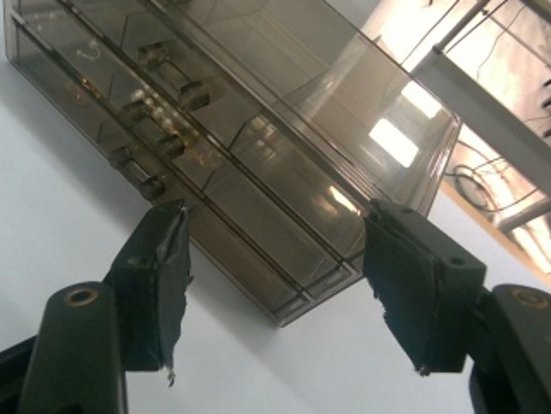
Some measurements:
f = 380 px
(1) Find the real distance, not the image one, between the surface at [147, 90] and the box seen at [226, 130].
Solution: 2 inches
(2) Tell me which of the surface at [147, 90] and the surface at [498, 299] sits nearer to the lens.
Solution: the surface at [498, 299]
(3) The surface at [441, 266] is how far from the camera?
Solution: 3 inches
